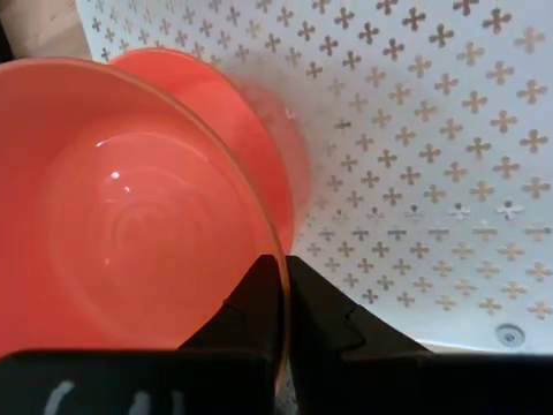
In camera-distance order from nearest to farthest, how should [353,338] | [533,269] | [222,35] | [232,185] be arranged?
1. [353,338]
2. [232,185]
3. [533,269]
4. [222,35]

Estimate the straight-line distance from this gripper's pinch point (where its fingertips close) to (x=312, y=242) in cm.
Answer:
7.5

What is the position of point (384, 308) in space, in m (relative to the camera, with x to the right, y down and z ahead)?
(0.050, 0.047, 0.177)

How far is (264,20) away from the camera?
0.156 meters

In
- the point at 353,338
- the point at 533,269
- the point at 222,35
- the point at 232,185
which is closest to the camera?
the point at 353,338

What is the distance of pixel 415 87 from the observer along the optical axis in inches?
5.51

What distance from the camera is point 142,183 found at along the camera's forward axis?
0.132m

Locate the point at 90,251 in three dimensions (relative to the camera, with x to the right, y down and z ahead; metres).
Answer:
(-0.074, 0.018, 0.143)

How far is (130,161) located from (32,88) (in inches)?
1.52

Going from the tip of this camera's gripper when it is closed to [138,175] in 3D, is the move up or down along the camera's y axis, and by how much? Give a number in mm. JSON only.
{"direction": "up", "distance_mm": 31}

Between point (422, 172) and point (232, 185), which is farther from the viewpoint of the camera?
point (422, 172)

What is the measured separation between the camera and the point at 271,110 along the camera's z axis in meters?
0.169

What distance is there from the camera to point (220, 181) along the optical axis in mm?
122

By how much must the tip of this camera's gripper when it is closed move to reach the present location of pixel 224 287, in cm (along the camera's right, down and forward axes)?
(-2.2, 0.9, 2.2)

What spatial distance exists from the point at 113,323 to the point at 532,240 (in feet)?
0.533

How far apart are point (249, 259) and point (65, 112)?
7.5cm

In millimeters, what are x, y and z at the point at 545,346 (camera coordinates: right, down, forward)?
(104, 54, 150)

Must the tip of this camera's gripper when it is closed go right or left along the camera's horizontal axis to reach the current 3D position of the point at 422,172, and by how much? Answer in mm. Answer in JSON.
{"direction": "right", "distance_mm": 54}

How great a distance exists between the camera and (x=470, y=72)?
131 millimetres

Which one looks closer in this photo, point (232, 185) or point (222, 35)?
point (232, 185)

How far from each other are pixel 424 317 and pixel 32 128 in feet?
0.561

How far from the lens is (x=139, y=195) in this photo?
5.26 inches

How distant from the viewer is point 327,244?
0.179m

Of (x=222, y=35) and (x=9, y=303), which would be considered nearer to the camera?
(x=9, y=303)

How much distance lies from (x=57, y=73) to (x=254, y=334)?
0.082 meters

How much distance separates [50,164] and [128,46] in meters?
0.096

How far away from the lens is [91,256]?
0.143 metres
